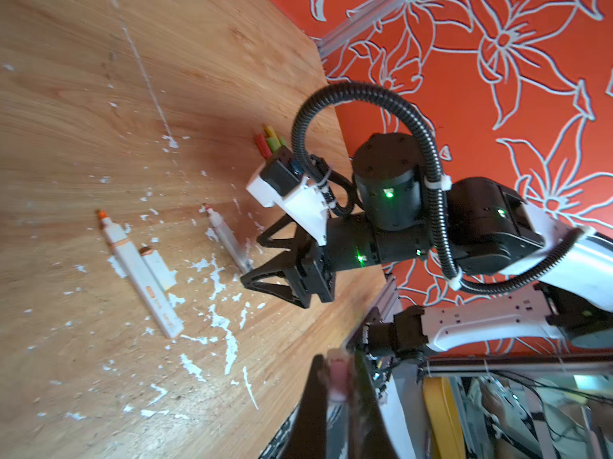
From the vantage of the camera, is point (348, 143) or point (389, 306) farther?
point (348, 143)

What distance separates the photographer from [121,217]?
0.25m

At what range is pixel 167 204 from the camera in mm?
288

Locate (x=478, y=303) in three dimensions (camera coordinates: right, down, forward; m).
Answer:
(0.295, 0.118, 0.415)

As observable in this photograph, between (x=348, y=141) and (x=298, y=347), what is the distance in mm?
639

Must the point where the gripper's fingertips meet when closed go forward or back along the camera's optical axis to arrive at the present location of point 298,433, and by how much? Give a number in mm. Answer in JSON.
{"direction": "back", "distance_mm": 33}

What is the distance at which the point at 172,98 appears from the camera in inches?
12.73

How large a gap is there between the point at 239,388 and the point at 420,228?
0.26 m

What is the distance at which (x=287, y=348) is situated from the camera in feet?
1.24

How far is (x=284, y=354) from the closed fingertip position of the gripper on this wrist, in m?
0.30

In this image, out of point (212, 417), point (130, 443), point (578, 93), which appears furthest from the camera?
point (578, 93)

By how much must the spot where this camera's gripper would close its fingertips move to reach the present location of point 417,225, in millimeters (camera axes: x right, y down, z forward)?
(96, -52, 138)

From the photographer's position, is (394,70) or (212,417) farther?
(394,70)

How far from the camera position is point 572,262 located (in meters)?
0.22

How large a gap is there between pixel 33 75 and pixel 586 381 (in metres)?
1.09

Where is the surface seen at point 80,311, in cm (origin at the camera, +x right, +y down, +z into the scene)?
(-16.9, 5.8, 21.7)

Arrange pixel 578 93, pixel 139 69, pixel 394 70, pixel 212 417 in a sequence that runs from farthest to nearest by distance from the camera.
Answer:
1. pixel 394 70
2. pixel 578 93
3. pixel 139 69
4. pixel 212 417

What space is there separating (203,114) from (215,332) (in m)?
0.26

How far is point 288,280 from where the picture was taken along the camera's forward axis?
26.3 cm

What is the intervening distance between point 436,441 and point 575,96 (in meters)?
0.95

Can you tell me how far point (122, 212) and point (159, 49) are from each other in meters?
0.20

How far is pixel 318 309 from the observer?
17.94 inches

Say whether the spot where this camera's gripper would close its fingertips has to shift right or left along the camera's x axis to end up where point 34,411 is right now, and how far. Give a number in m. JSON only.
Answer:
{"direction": "left", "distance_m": 0.182}

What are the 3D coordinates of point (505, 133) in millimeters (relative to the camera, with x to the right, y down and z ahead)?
(516, -233, 610)

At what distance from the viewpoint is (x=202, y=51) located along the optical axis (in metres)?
0.38

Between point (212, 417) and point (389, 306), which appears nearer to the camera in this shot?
point (212, 417)

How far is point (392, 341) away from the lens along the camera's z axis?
506mm
